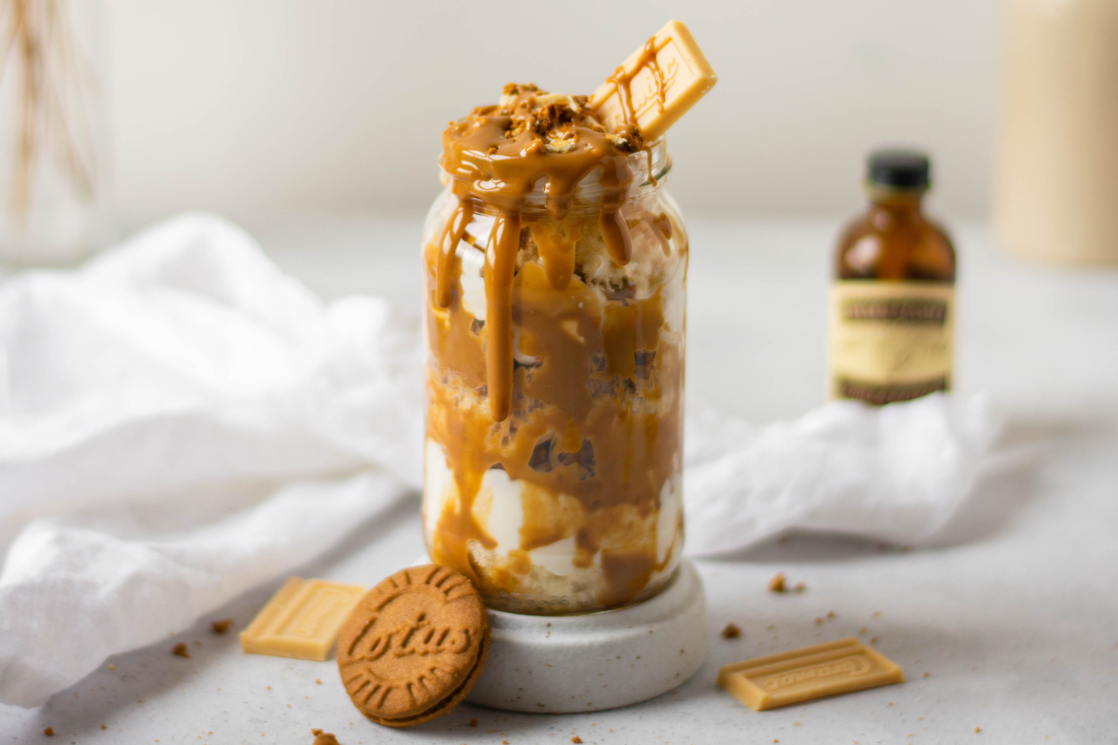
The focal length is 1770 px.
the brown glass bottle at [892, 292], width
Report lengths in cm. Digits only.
4.7
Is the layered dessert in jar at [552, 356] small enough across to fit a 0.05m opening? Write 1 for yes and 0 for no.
0
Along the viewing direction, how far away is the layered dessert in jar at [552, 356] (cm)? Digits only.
49.7
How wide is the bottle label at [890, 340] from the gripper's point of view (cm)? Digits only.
5.0
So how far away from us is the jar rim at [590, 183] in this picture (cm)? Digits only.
48.8
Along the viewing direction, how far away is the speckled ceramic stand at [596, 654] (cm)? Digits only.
51.4
